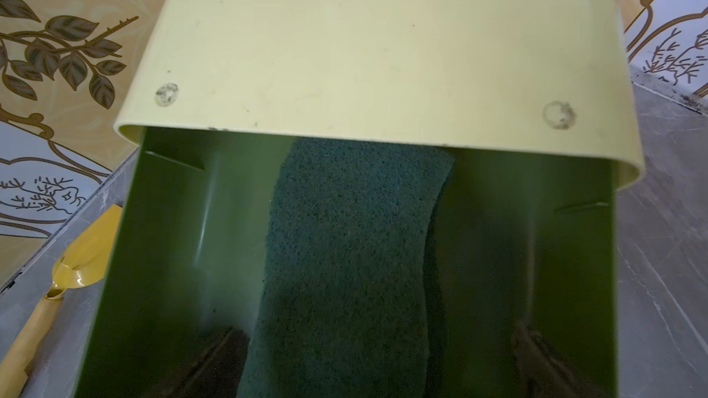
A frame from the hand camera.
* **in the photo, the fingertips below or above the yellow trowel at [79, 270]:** below
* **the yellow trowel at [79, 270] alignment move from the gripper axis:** 31.1 cm left, 12.7 cm down
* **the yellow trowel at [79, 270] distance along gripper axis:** 16.5 cm
